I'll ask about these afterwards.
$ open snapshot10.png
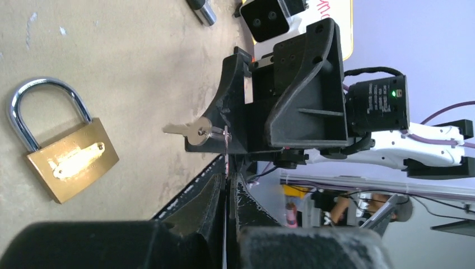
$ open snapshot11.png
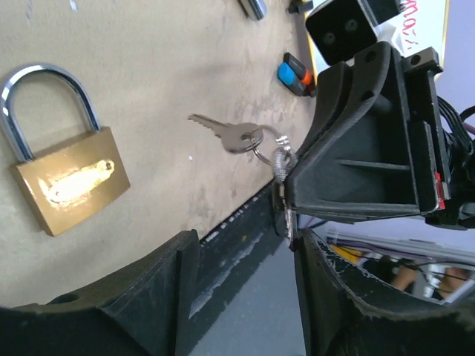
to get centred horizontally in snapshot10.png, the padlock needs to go right.
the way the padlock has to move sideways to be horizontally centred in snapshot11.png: right.
